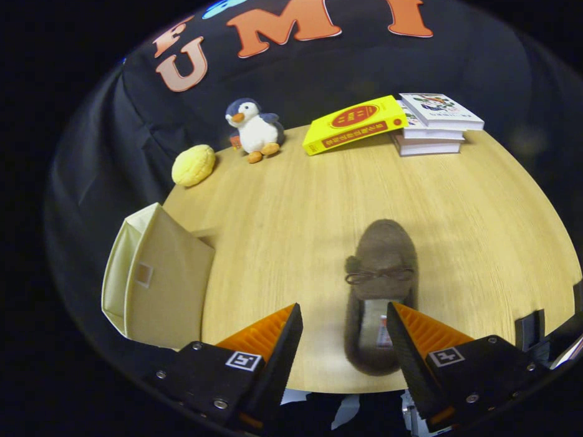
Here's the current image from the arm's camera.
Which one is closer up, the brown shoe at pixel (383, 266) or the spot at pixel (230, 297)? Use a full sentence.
When the brown shoe at pixel (383, 266) and the spot at pixel (230, 297) are compared by distance to the camera, the closer is the brown shoe at pixel (383, 266).
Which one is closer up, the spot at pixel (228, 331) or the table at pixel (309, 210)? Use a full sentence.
When the spot at pixel (228, 331) and the table at pixel (309, 210) are compared by distance to the camera, the closer is the spot at pixel (228, 331).
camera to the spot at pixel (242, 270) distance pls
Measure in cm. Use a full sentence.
The range from the camera to the spot at pixel (242, 270) is 36.1 cm.
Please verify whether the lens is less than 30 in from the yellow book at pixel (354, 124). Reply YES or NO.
YES
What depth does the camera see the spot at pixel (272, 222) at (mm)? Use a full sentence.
Seen from the camera, the spot at pixel (272, 222) lies at a depth of 404 mm.
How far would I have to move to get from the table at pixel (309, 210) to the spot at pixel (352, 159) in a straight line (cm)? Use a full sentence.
The table at pixel (309, 210) and the spot at pixel (352, 159) sit about 17.9 cm from each other.
